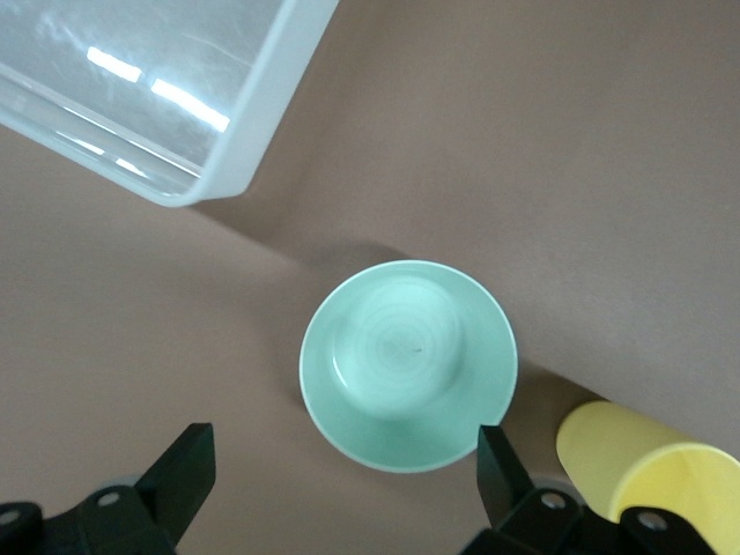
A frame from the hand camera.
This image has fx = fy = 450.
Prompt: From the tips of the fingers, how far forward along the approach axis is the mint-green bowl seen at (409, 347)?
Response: Approximately 123 millimetres

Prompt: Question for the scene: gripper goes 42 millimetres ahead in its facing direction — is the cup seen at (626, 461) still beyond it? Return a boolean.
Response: True

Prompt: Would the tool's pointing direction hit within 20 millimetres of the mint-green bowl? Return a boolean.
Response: False

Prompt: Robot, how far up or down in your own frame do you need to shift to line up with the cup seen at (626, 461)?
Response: 36 millimetres down

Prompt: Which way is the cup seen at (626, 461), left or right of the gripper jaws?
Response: Right

